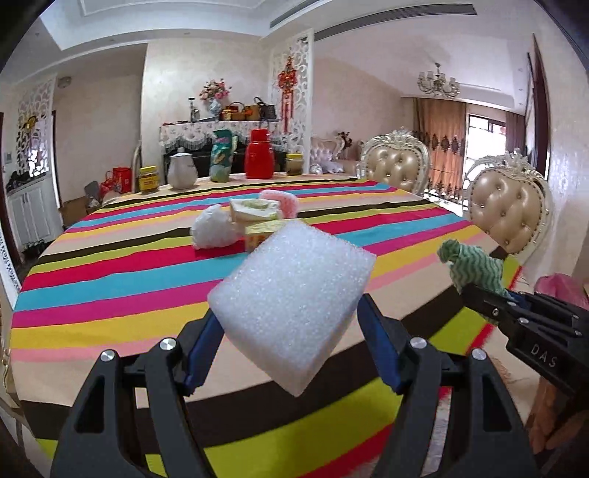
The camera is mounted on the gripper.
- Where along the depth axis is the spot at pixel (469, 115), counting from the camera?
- Roughly 3.37 m
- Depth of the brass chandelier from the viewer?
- Roughly 2.45 m
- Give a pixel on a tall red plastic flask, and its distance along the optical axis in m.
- (260, 154), 0.96 m
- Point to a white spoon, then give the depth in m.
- There isn't a white spoon in this view.
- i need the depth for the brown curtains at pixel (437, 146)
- Roughly 4.34 m
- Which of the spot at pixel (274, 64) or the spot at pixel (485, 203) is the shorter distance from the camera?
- The spot at pixel (485, 203)
